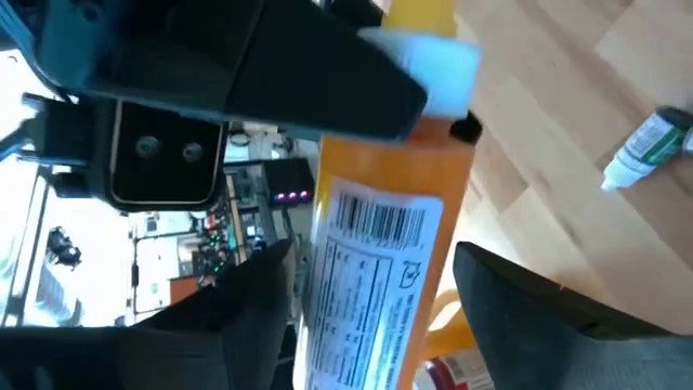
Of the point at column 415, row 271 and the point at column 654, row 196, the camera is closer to the point at column 415, row 271.
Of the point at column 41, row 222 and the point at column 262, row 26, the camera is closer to the point at column 262, row 26.
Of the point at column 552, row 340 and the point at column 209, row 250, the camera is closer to the point at column 552, row 340.
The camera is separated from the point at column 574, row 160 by 21.9cm.
